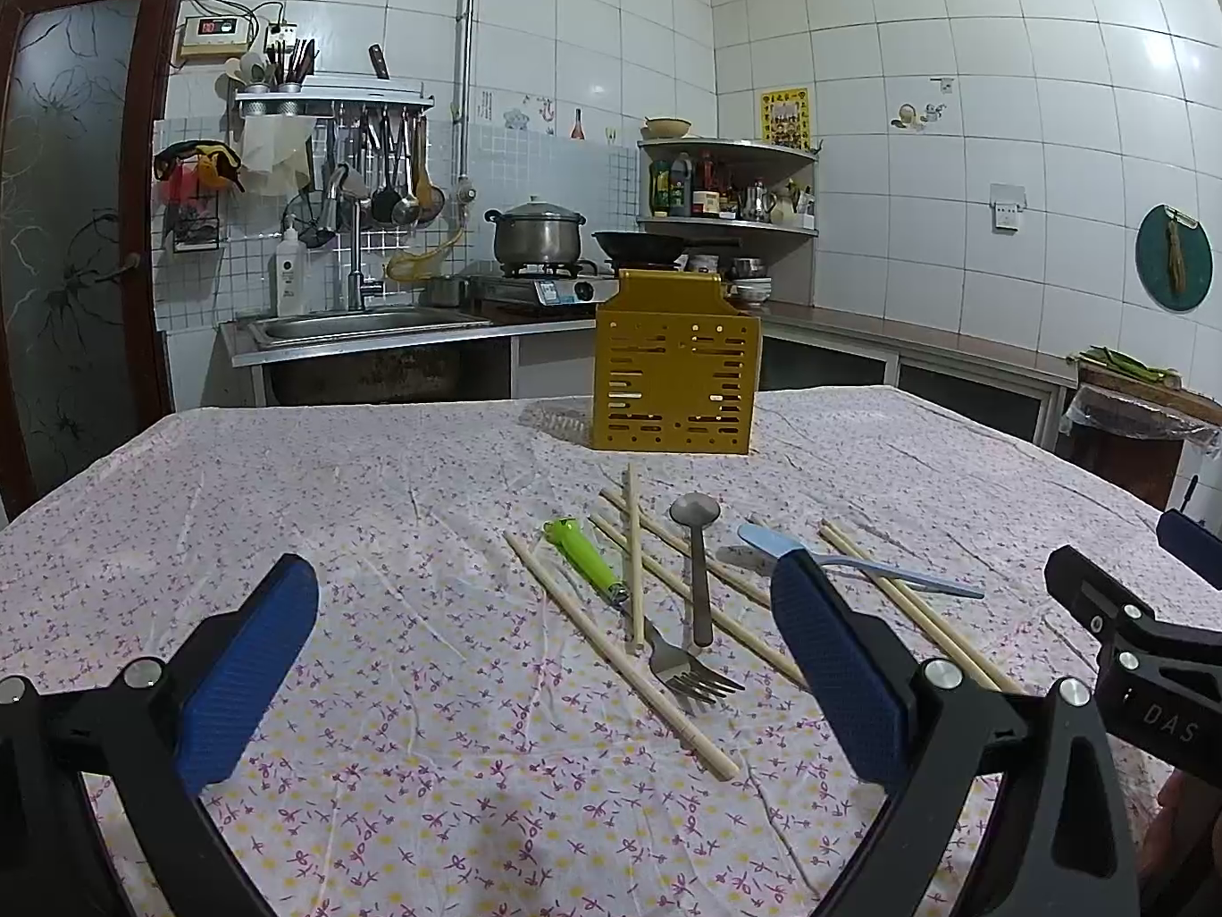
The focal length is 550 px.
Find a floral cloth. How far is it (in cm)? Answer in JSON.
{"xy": [274, 515], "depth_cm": 35.8}
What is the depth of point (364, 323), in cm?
133.0
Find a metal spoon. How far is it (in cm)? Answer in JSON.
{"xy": [698, 559], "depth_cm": 31.4}
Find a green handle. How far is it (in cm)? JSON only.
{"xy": [587, 559], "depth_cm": 31.6}
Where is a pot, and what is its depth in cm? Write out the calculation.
Location: (538, 238)
Edges: (494, 238), (581, 237)
Apparent span = sqrt((581 - 494)^2 + (238 - 237)^2) = 87 px
Real span: about 24.2 cm
Distance from the camera = focal length * real span / apparent span = 550 * 24.2 / 87 = 153.0 cm
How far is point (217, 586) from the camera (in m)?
0.27
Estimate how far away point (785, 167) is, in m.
2.00
